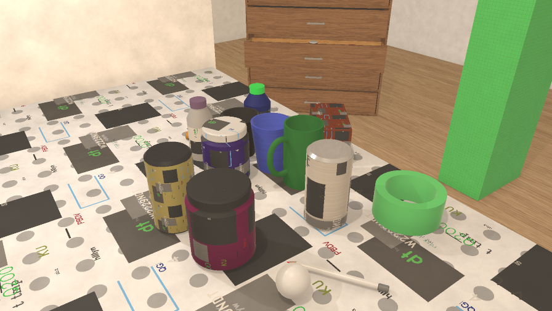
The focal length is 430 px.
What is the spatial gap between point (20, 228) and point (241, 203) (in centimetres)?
36.0

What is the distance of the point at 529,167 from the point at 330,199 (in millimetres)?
2025

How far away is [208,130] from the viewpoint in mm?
689

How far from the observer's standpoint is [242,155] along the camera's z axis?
0.706 meters

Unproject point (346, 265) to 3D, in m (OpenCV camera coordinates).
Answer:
(0.094, 0.146, 0.568)

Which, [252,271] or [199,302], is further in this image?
[252,271]

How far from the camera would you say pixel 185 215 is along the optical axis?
609mm

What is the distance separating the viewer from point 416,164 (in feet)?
7.303

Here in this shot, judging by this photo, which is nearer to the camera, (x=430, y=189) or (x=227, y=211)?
(x=227, y=211)

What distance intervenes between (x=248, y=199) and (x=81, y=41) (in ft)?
2.508

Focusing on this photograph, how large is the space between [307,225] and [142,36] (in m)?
0.767

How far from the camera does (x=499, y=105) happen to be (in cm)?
172.7

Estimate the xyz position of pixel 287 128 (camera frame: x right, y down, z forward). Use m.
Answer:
(0.018, -0.043, 0.680)

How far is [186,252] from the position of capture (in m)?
0.589

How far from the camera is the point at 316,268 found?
1.806 feet

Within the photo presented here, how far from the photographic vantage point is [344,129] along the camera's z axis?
753mm
